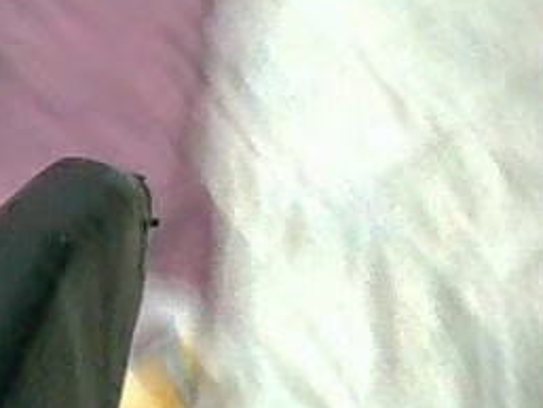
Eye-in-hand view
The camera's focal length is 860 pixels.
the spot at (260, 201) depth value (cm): 47
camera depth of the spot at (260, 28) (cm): 59
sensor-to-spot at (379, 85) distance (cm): 56
